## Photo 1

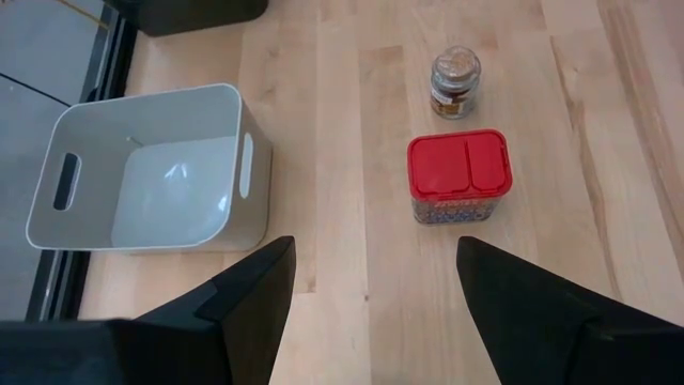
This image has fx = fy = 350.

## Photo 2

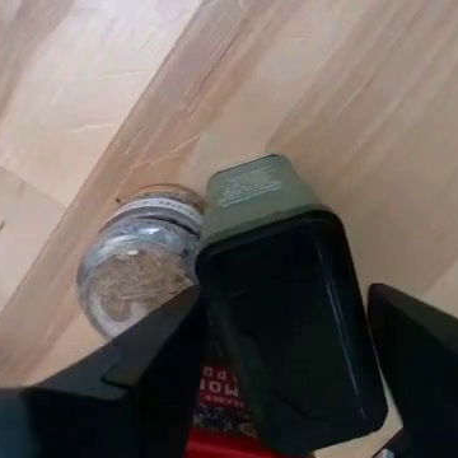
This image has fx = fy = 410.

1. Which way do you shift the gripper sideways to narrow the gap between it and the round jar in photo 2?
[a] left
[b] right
[a]
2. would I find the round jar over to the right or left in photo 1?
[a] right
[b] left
[a]
